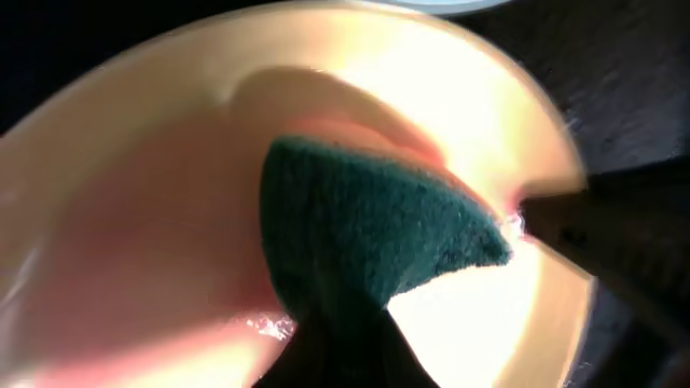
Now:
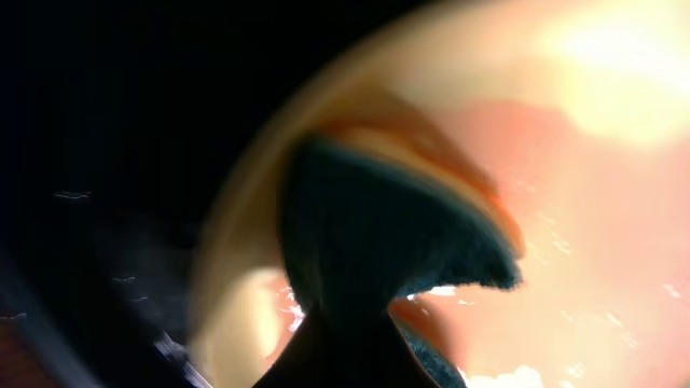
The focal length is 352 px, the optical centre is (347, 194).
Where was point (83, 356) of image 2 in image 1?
out of view
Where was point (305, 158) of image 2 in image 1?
moved
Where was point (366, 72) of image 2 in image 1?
[58, 118]
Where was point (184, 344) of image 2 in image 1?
out of view
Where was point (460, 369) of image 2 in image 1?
out of view
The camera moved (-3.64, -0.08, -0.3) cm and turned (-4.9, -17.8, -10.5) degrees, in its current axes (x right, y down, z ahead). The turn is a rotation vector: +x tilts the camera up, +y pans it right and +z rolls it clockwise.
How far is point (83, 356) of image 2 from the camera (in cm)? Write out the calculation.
Same point in image 1: out of view, so can't triangulate
Depth by eye ~ 11.0 cm
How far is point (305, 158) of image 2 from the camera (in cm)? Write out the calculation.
Same point in image 1: it moved, so can't triangulate
Depth by eye ~ 9.5 cm
